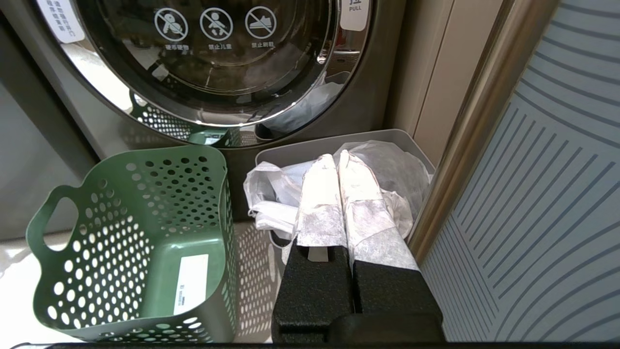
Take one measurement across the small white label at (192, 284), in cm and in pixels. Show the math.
Physical size ≈ 7.6 cm
Edges: (177, 282), (206, 286)
Size in pixels = √((206 − 177)² + (286 − 282)²) = 29 px
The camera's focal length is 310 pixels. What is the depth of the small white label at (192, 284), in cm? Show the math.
Depth = focal length × physical size ÷ size in pixels = 310 × 7.6 ÷ 29 = 81.2 cm
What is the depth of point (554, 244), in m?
0.250
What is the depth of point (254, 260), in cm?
83.2
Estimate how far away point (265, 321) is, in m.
0.713
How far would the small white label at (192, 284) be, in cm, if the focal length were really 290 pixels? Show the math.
Depth = focal length × physical size ÷ size in pixels = 290 × 7.6 ÷ 29 = 76.0 cm
